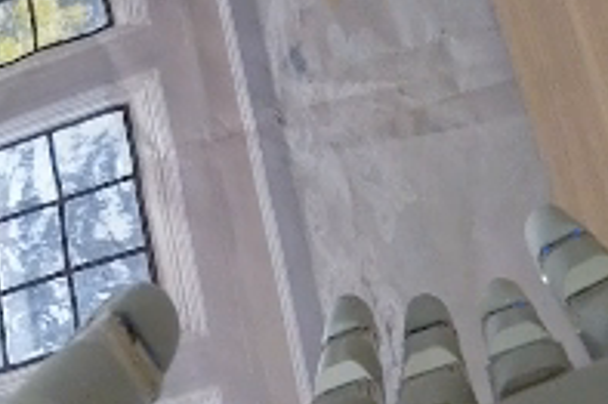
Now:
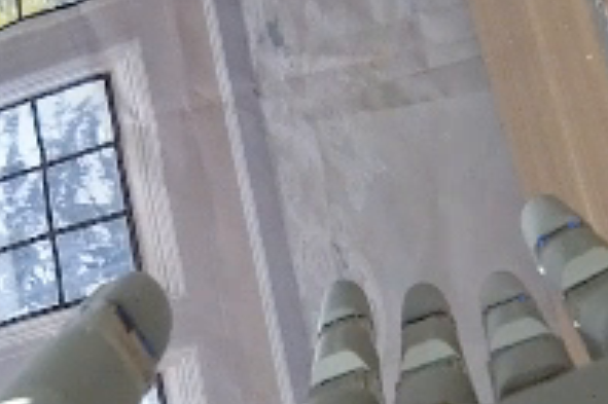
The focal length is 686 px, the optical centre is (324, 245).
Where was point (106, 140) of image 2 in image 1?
[125, 173]
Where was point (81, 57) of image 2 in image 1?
[100, 87]
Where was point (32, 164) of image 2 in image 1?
[48, 199]
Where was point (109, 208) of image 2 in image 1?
[128, 243]
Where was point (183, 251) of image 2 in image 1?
[205, 287]
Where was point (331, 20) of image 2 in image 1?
[356, 44]
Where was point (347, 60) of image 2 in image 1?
[373, 85]
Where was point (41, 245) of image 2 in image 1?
[57, 282]
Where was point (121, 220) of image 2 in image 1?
[141, 256]
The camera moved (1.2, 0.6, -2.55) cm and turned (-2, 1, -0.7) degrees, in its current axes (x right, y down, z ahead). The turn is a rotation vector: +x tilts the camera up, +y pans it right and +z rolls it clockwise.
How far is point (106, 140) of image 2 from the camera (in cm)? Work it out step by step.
Same point in image 1: (125, 173)
Lens distortion: small, but non-square pixels can throw off triangulation
Depth by eye ≈ 57.5 cm
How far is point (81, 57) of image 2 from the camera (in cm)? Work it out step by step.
Same point in image 1: (100, 87)
Lens distortion: small, but non-square pixels can throw off triangulation
Depth by eye ≈ 58.6 cm
